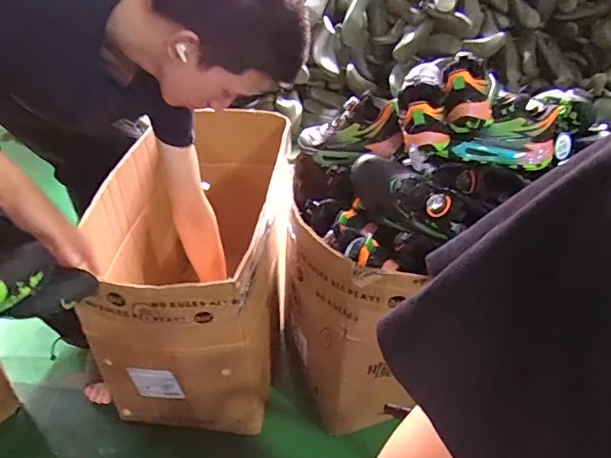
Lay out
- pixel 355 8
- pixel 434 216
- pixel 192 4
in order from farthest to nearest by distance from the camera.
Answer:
pixel 355 8 > pixel 434 216 > pixel 192 4

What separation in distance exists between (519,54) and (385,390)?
81.35 inches

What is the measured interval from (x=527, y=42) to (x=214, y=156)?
1.830 m

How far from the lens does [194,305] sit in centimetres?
87.6

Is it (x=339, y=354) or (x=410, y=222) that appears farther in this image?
(x=339, y=354)

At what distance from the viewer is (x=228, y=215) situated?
60.81 inches

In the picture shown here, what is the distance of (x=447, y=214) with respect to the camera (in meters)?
0.816

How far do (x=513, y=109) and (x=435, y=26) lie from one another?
1.534m

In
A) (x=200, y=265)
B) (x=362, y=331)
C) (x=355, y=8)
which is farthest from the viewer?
(x=355, y=8)

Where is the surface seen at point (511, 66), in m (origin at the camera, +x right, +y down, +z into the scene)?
(1.009, -0.798, 2.474)

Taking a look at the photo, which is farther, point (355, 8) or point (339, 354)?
point (355, 8)

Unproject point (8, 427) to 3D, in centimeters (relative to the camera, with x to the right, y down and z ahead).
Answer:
(-68.5, 45.7, 116.5)

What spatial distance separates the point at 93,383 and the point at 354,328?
663 mm

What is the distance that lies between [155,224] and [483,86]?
33.16 inches

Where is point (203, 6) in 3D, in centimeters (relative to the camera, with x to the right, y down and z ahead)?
(-14.0, -30.6, 69.5)

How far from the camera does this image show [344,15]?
235.9cm

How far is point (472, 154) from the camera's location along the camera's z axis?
0.927 m

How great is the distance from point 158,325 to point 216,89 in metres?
0.427

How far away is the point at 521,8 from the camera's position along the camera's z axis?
7.912 ft

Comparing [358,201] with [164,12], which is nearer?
[164,12]

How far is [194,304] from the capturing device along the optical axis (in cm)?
87.4

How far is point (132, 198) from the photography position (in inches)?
49.34

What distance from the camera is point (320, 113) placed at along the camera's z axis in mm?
2311
